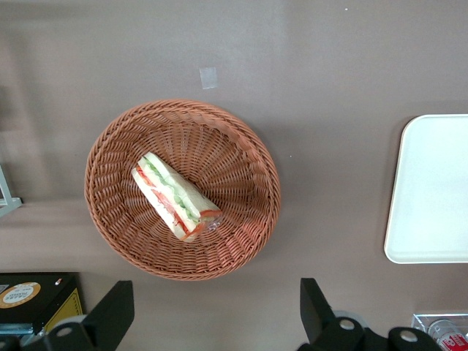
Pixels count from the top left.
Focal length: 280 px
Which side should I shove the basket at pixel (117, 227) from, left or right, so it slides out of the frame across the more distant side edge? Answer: left
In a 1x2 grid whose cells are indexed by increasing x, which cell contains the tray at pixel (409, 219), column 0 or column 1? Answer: column 1
